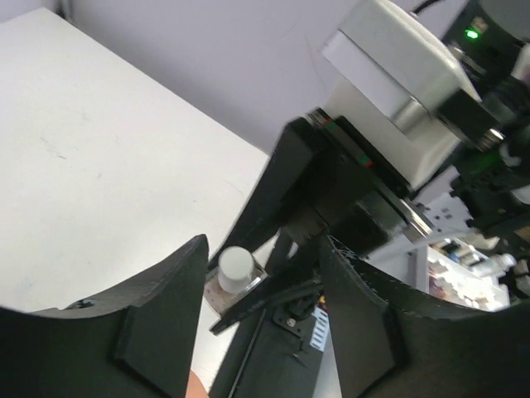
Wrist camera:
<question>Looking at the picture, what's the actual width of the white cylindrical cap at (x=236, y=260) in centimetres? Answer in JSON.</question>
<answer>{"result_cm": 1.6}</answer>
